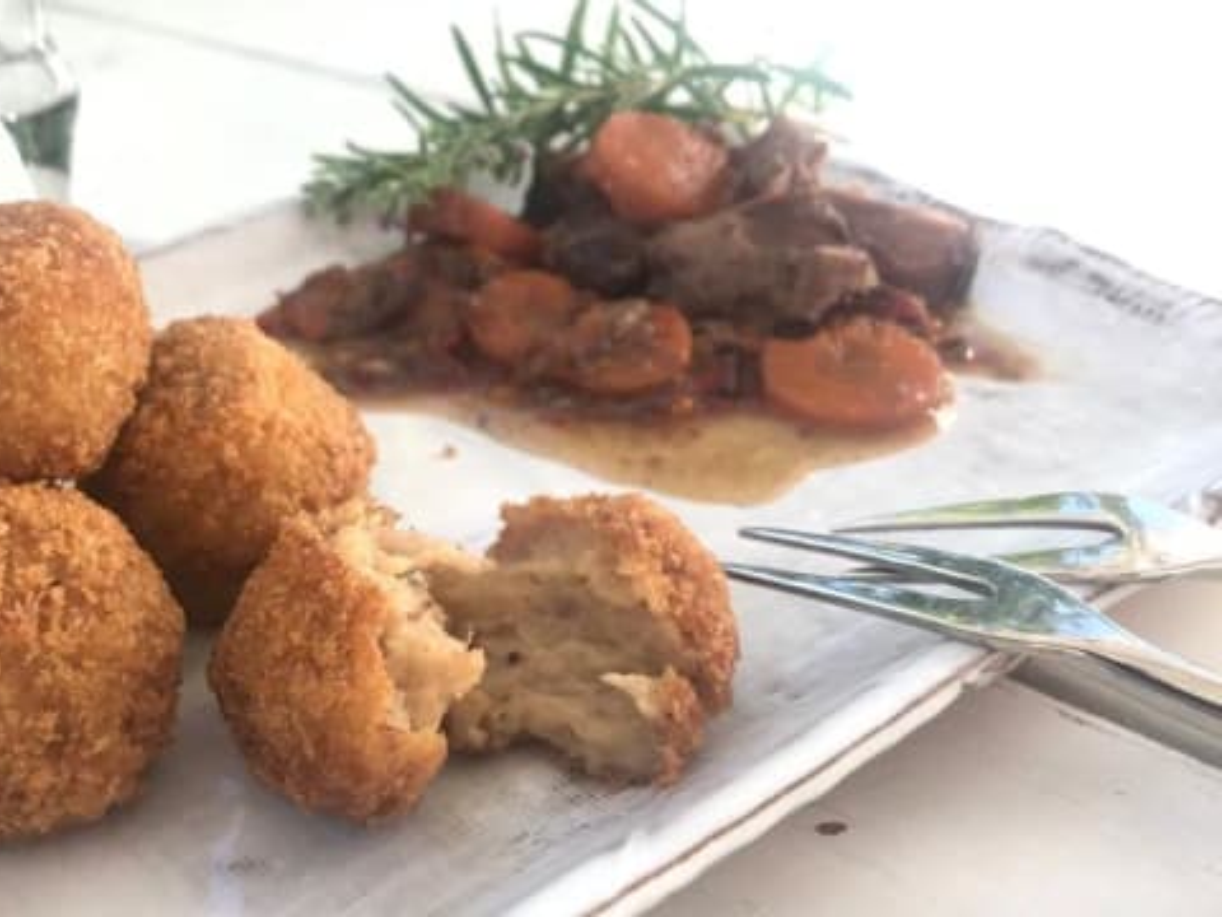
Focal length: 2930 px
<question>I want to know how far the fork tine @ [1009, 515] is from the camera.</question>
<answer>0.425 m</answer>
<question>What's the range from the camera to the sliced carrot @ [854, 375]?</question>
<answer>0.493 m</answer>
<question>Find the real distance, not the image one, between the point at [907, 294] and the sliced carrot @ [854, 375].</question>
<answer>0.026 m</answer>
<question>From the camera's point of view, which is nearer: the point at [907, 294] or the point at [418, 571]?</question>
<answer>the point at [418, 571]</answer>
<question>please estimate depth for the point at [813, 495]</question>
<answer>0.468 m</answer>
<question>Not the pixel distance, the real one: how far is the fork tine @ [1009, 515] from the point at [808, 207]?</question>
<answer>0.105 m</answer>
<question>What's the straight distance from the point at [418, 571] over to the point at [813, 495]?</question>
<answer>0.094 m</answer>
